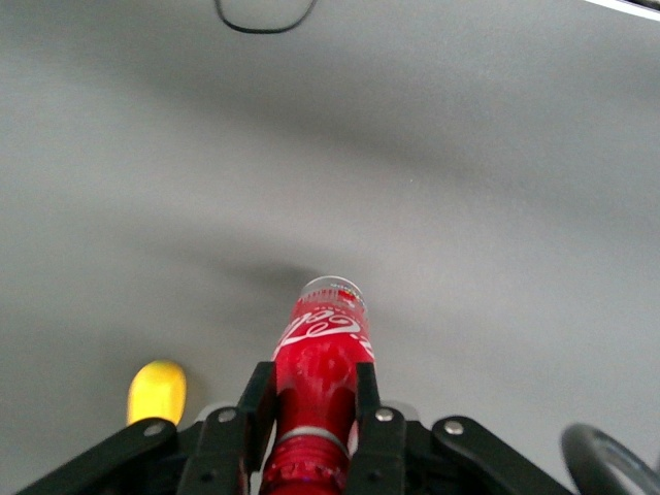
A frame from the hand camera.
Work out whether the point at (56,36) or the bottle at pixel (322,356) is the more distant one.
Answer: Looking at the point at (56,36) and the bottle at pixel (322,356), the one further back is the point at (56,36).
Could you estimate how far the point at (131,198) is from the camera? In metres, please. No need to be exact.
Answer: From the viewpoint of this photo, the point at (131,198) is 0.40 meters away.
What distance is the point at (468,208) from the camera at? In metres, please. No need to be exact.
Answer: From the lens, the point at (468,208) is about 0.39 meters away.
Compare the point at (644,40) with the point at (431,453): which one is closer to the camera?
Answer: From the camera's viewpoint, the closer of the point at (644,40) and the point at (431,453) is the point at (431,453).
depth from camera for the point at (552,350)
In metres, please. No need to be exact.
Answer: The camera sees the point at (552,350) at a depth of 0.41 meters.
Quick one: depth of the point at (46,377)? In metres, please. No need to be exact.
Answer: The camera sees the point at (46,377) at a depth of 0.42 meters.
